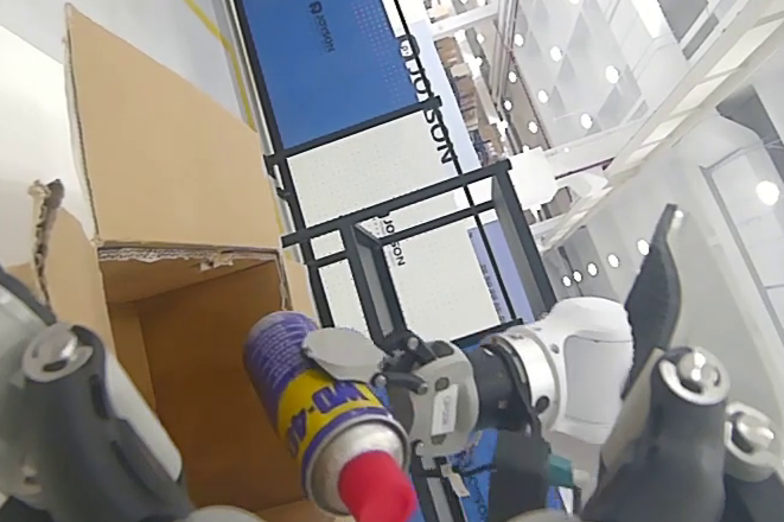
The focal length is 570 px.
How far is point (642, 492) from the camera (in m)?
0.069
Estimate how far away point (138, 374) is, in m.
0.528
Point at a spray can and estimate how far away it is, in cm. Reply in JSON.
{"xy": [344, 440], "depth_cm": 28.3}
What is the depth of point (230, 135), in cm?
47.3
